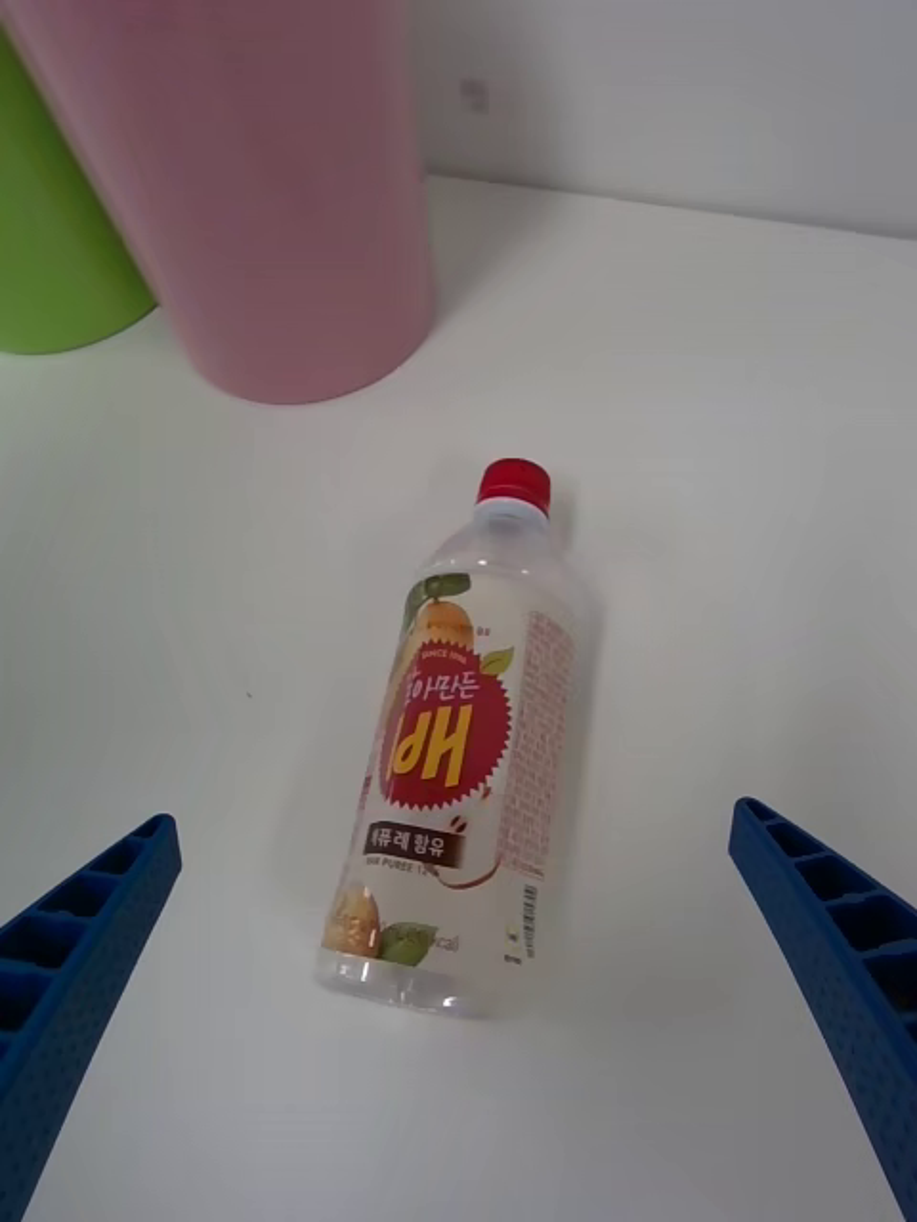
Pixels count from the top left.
farther from viewpoint the bottle at x=444, y=871 vs the pink bin at x=277, y=193 = pink bin
